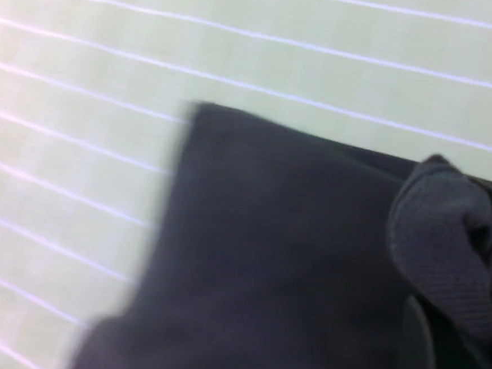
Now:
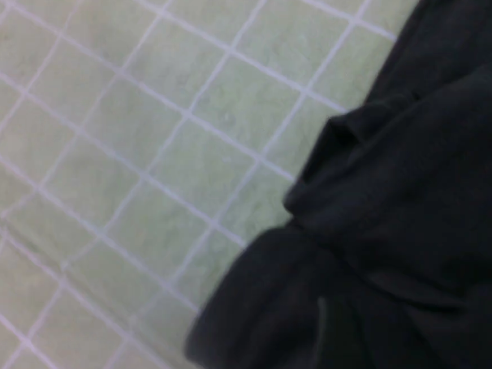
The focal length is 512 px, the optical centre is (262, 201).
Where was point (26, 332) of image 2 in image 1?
out of view
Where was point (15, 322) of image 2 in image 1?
out of view
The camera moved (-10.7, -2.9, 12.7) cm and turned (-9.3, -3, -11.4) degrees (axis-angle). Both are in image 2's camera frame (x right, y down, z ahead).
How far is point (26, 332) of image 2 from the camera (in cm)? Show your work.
Same point in image 1: out of view, so can't triangulate
Depth by eye ≈ 26.8 cm
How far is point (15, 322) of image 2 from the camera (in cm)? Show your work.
Same point in image 1: out of view, so can't triangulate
Depth by eye ≈ 27.1 cm
